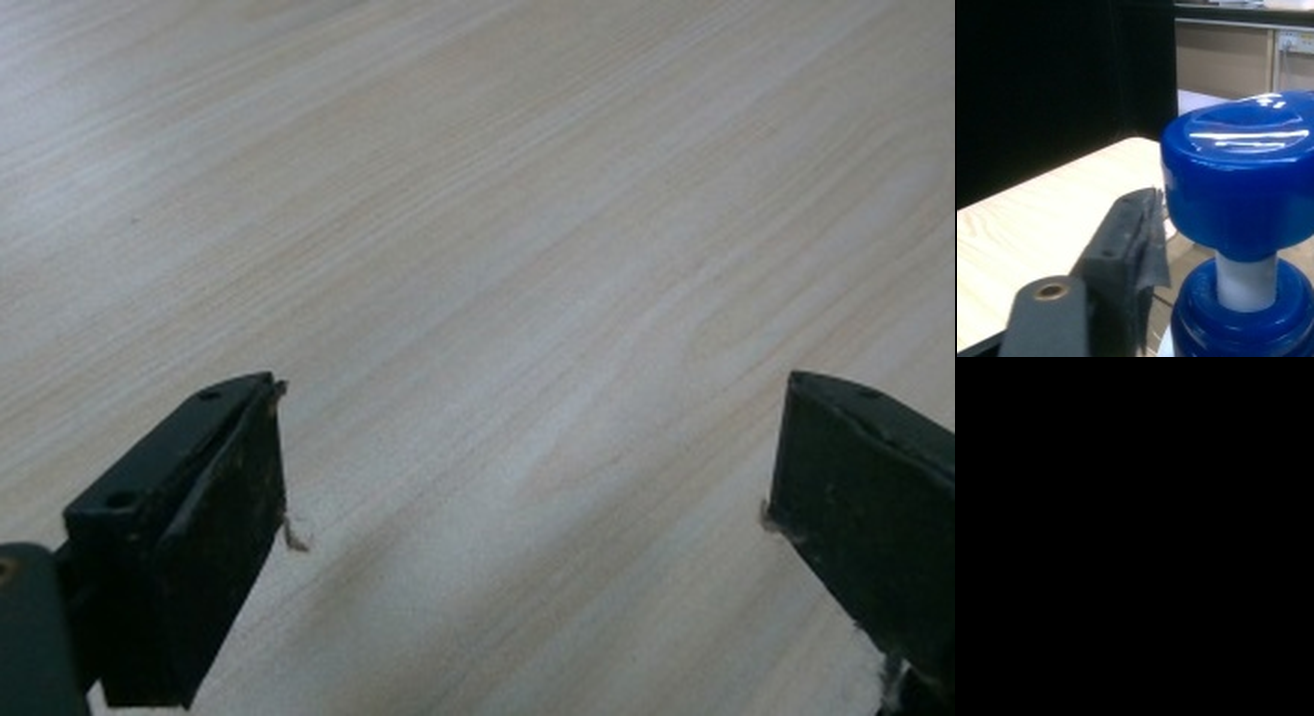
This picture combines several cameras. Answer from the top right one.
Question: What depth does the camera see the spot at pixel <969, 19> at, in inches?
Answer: around 51 in

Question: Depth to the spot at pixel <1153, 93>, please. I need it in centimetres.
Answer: around 164 cm

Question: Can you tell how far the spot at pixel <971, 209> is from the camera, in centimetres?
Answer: around 62 cm

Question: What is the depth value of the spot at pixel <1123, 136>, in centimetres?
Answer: around 173 cm

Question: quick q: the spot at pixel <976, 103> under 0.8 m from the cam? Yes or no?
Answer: no

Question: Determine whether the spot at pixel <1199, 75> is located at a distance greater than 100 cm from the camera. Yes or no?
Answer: yes

